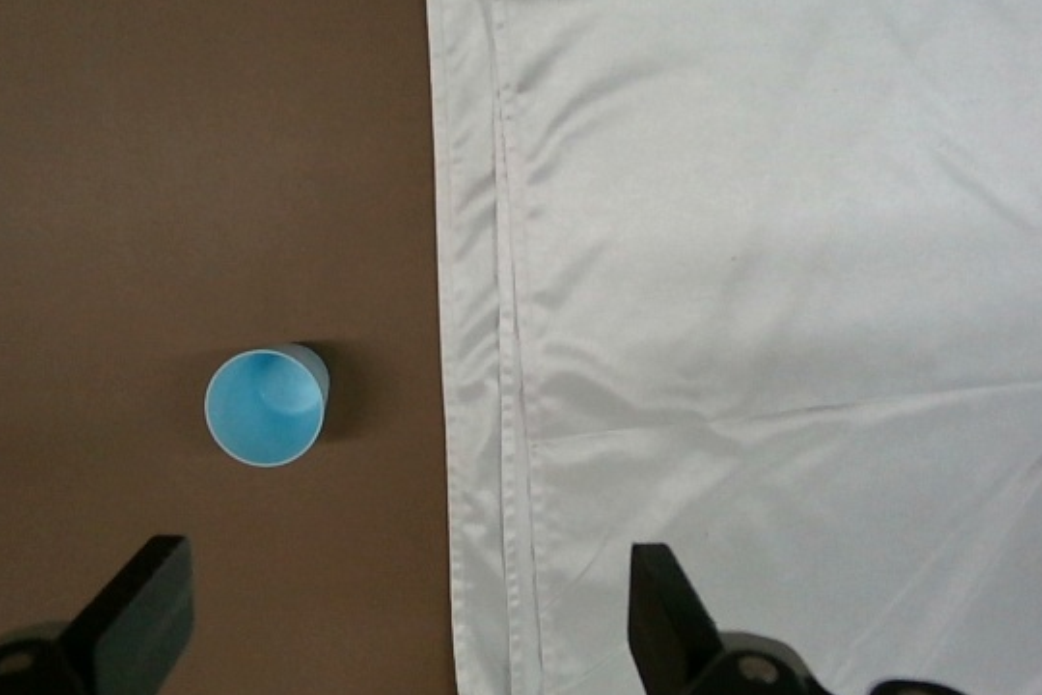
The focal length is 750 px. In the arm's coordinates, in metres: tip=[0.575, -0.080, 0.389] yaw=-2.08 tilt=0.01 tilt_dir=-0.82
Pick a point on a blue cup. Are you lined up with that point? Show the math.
Blue cup: pixel (267, 396)
Going straight down, the gripper lands at: (444, 337)
Offset right in the image ~ -0.134 m
Offset up in the image ~ -0.041 m
Image right, in the arm's axes = (cos(yaw), sin(yaw)) = (cos(-2.08), sin(-2.08)) = (-0.487, -0.873)
Image up, in the arm's axes = (-sin(yaw), cos(yaw)) = (0.873, -0.487)
Move = offset right * image right + offset up * image up = -0.134 * (-0.487, -0.873) + (-0.041) * (0.873, -0.487) = (0.029, 0.137) m
Target = tip + move = (0.575, -0.080) + (0.029, 0.137) = (0.604, 0.057) m
Length of the move = sqrt(0.029**2 + 0.137**2) = 0.140 m
Lined up (within 0.02 m)? 0.140 >= 0.02, so no
